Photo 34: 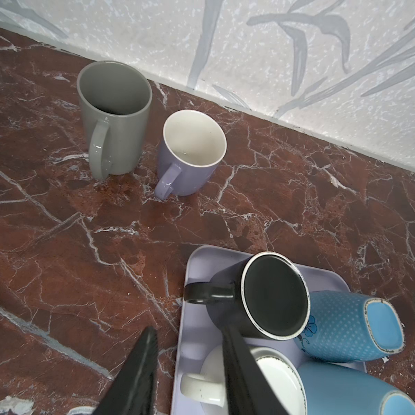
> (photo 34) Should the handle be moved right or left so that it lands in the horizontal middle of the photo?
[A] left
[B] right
B
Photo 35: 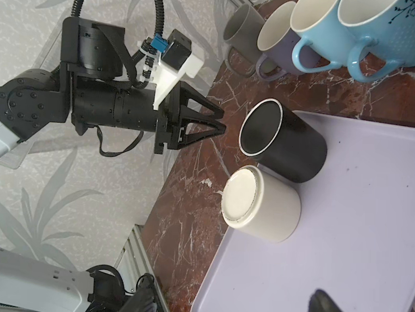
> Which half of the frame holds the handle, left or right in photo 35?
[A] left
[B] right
B
